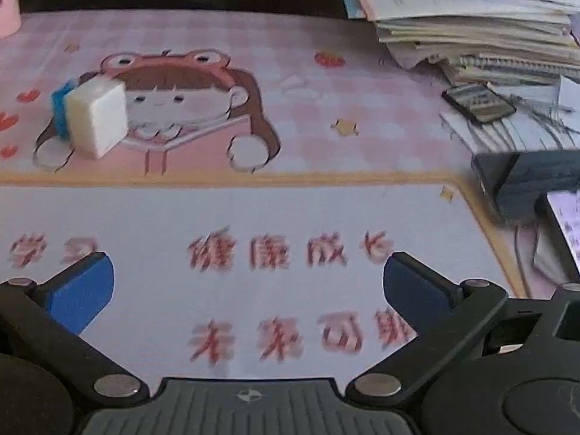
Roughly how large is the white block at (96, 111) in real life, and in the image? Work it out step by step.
True span ≈ 6.4 cm
Edges: (94, 78), (99, 158)
Span in the image = √((99 - 94)² + (158 - 78)²) = 80 px
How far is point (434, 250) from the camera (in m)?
0.289
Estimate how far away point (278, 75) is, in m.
0.471
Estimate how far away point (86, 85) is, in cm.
33.2
